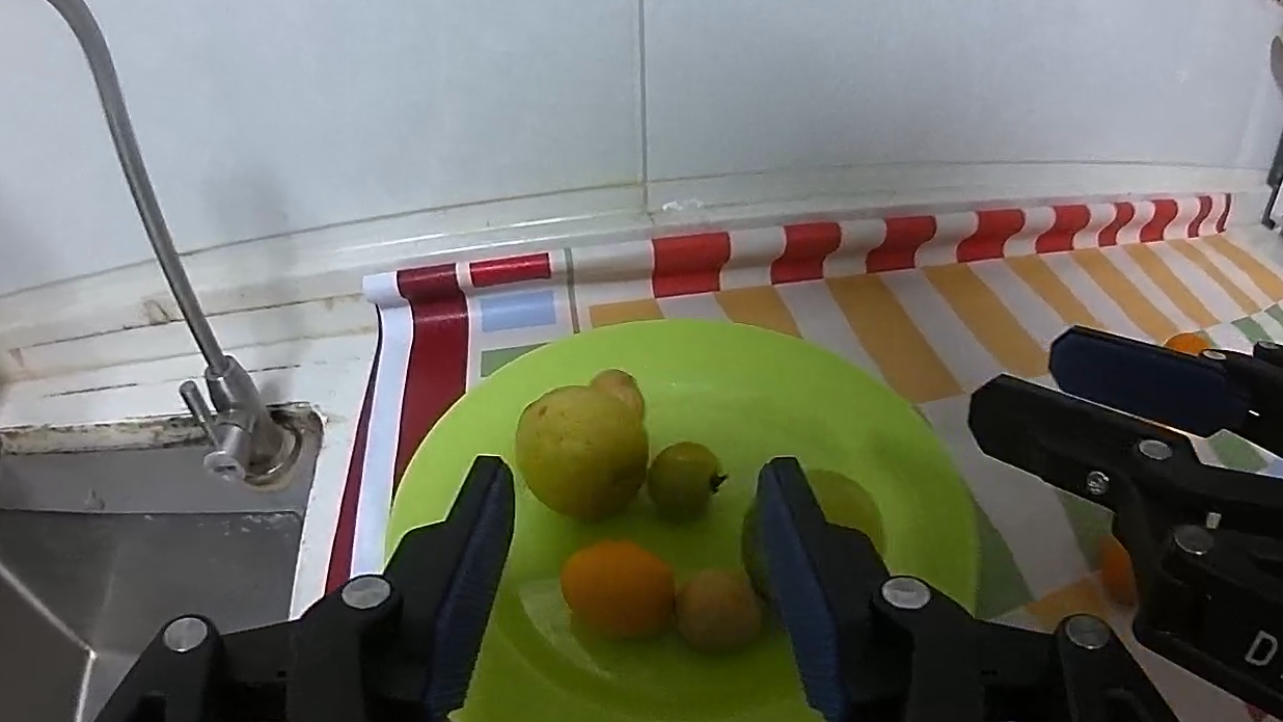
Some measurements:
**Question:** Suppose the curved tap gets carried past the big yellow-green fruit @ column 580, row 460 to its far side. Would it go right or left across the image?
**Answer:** right

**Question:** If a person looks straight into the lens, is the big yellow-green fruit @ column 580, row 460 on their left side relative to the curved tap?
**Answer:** yes

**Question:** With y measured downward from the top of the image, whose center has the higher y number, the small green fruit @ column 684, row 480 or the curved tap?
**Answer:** the small green fruit

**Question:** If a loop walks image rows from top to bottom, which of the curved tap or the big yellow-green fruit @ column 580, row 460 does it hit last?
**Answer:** the big yellow-green fruit

